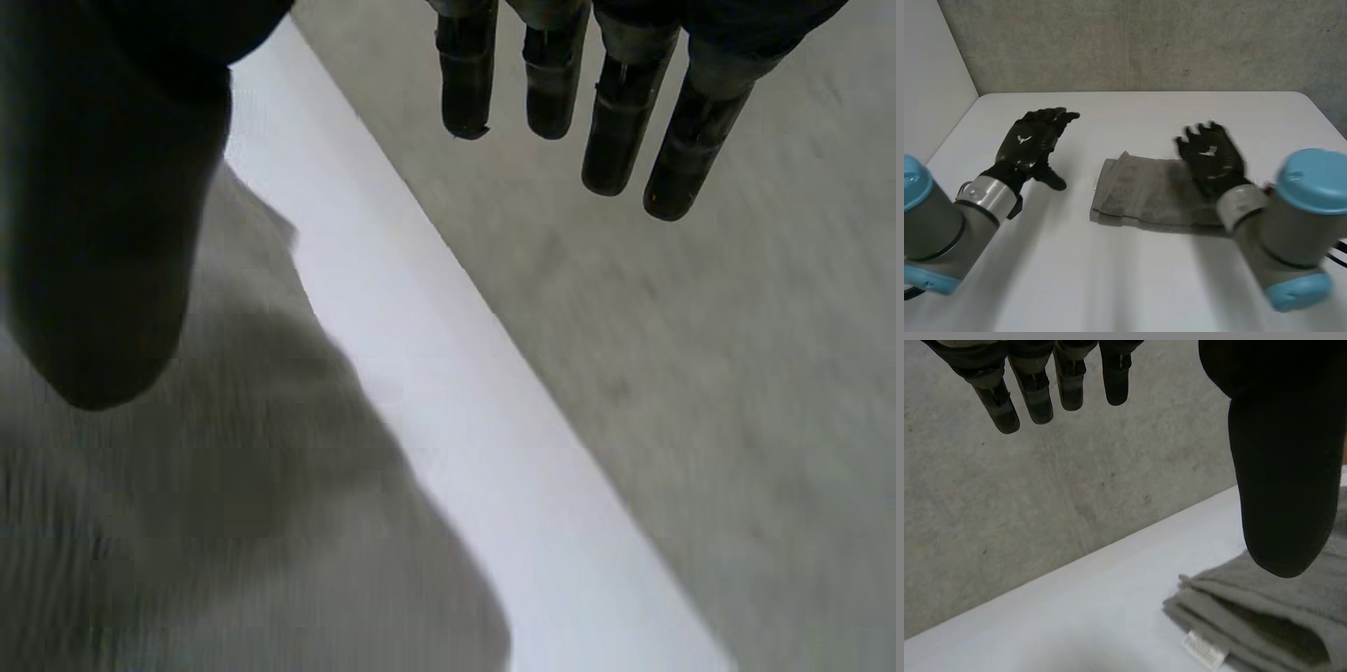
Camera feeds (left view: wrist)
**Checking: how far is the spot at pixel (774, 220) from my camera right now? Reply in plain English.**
The spot at pixel (774, 220) sits about 22.7 inches away.

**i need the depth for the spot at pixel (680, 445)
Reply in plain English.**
Estimated at 24.2 inches.

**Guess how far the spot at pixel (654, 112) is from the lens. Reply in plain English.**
About 24.6 inches from the camera.

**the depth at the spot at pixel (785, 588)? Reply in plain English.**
Depth: 22.5 inches.

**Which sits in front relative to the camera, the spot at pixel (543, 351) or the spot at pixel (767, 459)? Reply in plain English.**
Closer: the spot at pixel (767, 459)

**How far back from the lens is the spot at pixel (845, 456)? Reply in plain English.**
21.7 inches, roughly.

